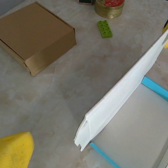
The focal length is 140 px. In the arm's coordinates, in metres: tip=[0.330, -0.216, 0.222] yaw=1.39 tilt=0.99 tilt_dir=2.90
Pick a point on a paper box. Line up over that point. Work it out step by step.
Paper box: at (138, 123)
Spot straight below the gripper: (93, 161)
Error right in the image ≈ 0.097 m
Error up in the image ≈ 0.076 m
Image right, in the arm's axes = (cos(yaw), sin(yaw)) = (cos(1.39), sin(1.39)) = (0.180, 0.984)
Image up, in the arm's axes = (-sin(yaw), cos(yaw)) = (-0.984, 0.180)
Move = error right × image right + error up × image up = 0.097 × (0.180, 0.984) + 0.076 × (-0.984, 0.180) = (-0.057, 0.109) m
New position = tip + move = (0.330, -0.216) + (-0.057, 0.109) = (0.273, -0.107) m
Distance to move = √((-0.057)² + 0.109²) = 0.123 m
Lined up to begin with (within 0.02 m)? 0.123 ≥ 0.02, so no
